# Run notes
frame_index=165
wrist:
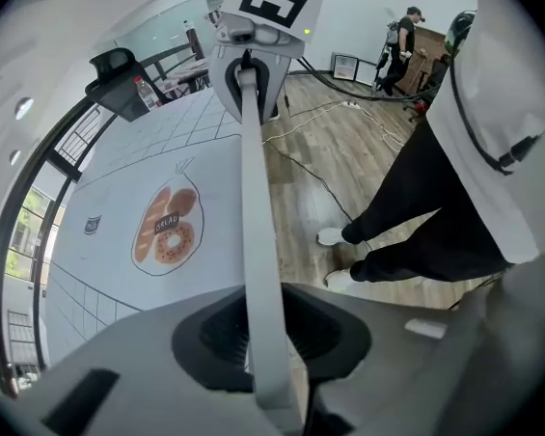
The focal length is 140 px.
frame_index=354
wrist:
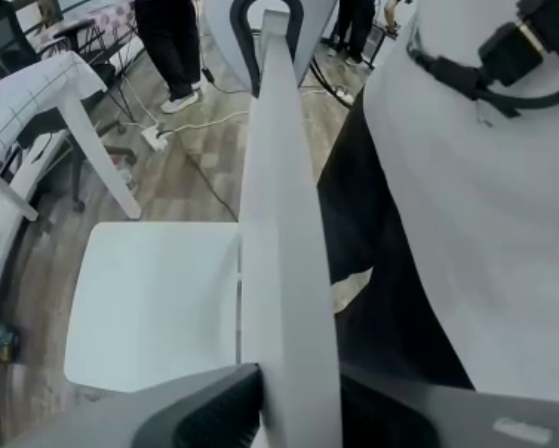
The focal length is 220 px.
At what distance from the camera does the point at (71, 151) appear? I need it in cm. 100.2 centimetres
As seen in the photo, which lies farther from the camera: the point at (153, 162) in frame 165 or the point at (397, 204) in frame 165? The point at (397, 204) in frame 165
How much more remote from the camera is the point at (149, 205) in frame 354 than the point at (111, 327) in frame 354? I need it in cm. 66.9 centimetres
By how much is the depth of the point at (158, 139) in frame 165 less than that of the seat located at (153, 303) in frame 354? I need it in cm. 13.3 centimetres
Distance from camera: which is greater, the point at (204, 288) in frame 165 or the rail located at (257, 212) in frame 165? The point at (204, 288) in frame 165
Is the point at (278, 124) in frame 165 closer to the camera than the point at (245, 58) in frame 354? No
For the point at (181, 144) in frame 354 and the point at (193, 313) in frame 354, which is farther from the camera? The point at (181, 144) in frame 354
